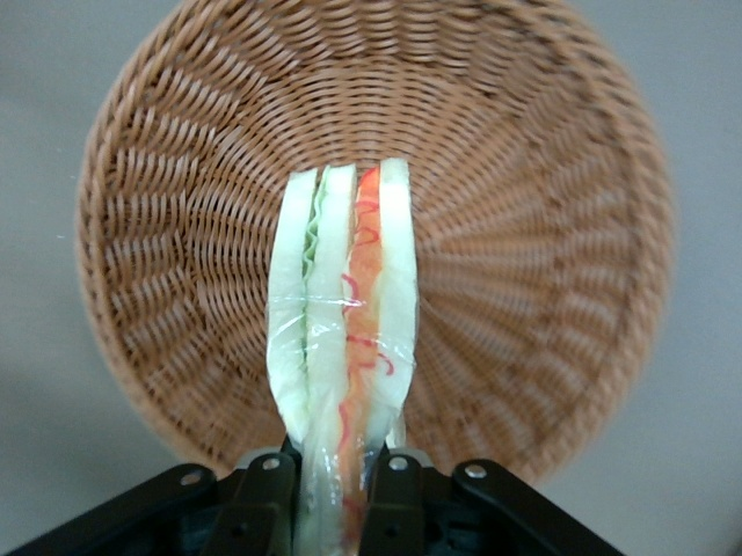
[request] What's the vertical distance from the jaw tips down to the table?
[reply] About 4.9 inches.
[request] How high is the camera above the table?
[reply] About 10.8 inches.
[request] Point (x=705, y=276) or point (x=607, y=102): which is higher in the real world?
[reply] Point (x=607, y=102).
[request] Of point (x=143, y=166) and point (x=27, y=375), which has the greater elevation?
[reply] Point (x=143, y=166).
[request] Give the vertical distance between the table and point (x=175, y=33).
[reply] About 2.2 inches.
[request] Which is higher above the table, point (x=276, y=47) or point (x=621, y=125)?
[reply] Point (x=621, y=125).
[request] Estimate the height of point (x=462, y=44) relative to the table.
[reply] About 1.3 inches.
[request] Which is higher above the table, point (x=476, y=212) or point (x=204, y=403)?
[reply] Point (x=204, y=403).
